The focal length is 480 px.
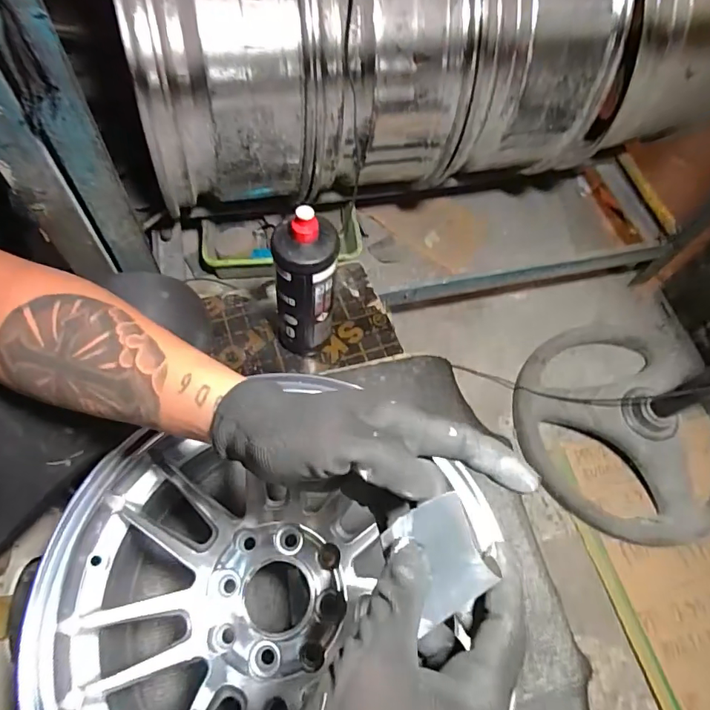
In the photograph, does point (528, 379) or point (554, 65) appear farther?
point (528, 379)

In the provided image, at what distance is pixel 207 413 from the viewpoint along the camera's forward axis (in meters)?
0.284

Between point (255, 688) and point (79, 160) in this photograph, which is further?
point (79, 160)

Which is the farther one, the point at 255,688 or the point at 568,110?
the point at 568,110

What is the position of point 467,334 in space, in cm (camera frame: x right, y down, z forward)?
(22.9, -4.2, 99.7)

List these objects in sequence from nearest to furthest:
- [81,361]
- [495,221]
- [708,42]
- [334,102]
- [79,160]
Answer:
[81,361] → [79,160] → [334,102] → [708,42] → [495,221]

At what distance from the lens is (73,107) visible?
0.395 meters

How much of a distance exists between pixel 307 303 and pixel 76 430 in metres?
0.305

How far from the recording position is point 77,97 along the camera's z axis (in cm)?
39.2

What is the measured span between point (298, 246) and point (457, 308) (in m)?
0.570

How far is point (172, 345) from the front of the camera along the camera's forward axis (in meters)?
0.309

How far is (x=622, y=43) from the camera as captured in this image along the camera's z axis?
0.734 metres

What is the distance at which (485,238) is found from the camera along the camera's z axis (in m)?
1.132

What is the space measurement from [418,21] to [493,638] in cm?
70.9

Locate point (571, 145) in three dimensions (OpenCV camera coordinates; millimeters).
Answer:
(392, -383, 879)

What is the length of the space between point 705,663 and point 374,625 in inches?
32.74

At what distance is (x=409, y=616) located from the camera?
0.229 meters

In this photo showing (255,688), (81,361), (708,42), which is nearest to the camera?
(81,361)

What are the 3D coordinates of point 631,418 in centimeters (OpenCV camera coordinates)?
(47.8, 11.0, 85.4)

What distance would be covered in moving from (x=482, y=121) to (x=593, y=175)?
671 mm

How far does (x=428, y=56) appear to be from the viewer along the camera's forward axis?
665 millimetres

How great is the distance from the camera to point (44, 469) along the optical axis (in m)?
0.421

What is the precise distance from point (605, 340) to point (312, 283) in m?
0.744
